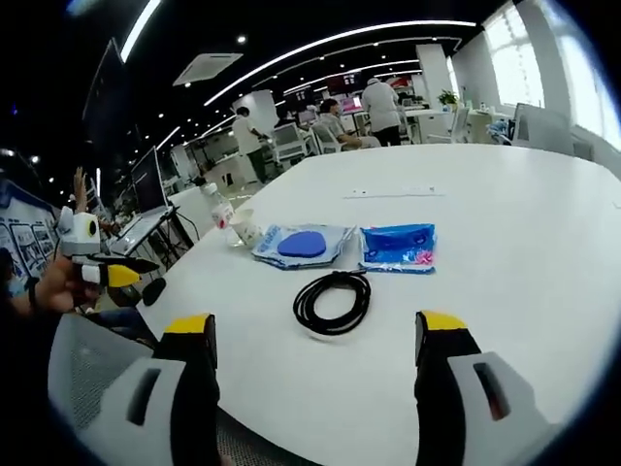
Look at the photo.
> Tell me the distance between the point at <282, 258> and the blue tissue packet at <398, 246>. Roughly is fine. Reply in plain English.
That's roughly 221 millimetres.
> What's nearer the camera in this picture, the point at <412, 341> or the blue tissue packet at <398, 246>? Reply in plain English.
The point at <412, 341>, I think.
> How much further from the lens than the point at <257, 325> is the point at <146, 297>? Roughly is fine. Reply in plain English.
Approximately 116 millimetres.
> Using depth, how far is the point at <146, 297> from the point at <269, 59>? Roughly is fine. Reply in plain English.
I'd say 4784 millimetres.
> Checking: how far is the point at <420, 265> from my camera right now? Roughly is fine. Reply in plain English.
I'd say 285 millimetres.
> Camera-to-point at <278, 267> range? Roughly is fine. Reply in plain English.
It's 395 millimetres away.
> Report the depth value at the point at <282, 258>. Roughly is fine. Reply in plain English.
Estimated at 406 millimetres.
